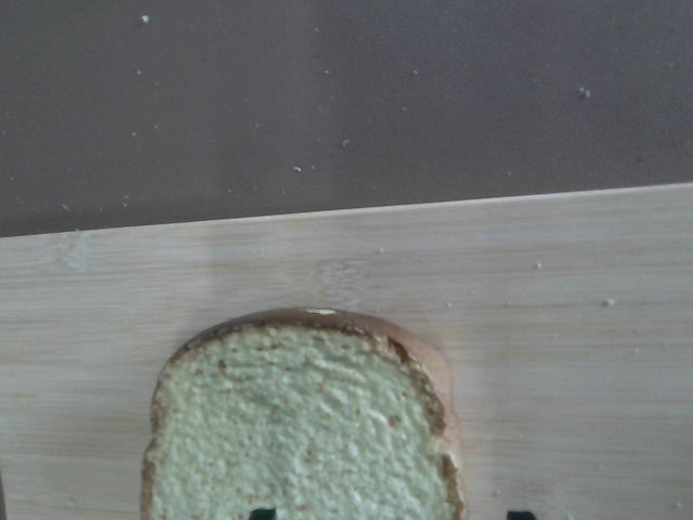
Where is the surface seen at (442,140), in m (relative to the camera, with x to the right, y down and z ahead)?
(0.035, -0.043, 0.184)

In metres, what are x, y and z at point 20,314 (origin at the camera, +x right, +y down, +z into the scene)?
(-0.136, 0.023, 0.208)

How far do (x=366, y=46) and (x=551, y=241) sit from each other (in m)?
0.099

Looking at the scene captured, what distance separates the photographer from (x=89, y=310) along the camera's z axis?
201 mm

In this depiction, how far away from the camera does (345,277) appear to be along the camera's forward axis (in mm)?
179

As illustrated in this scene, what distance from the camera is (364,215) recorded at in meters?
0.177

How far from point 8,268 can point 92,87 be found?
84mm

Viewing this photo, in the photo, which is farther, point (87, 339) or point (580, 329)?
point (87, 339)

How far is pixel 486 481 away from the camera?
0.171 meters

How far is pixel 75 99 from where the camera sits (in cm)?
21.8

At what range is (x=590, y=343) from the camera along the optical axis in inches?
6.38

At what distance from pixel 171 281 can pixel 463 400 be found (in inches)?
4.60

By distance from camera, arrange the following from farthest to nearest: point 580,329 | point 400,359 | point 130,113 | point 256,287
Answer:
point 130,113, point 256,287, point 580,329, point 400,359

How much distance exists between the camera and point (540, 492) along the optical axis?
0.548ft

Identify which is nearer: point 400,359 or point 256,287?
point 400,359

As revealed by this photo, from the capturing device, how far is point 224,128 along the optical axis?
20.3 cm

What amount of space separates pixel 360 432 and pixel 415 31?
141 millimetres

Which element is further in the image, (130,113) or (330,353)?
(130,113)

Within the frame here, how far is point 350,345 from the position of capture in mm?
143

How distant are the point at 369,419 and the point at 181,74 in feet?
0.514

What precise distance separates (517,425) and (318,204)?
0.349 feet

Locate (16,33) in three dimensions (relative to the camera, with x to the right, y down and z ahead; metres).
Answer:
(-0.149, -0.101, 0.223)

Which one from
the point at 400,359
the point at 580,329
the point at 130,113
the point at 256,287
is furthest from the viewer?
the point at 130,113
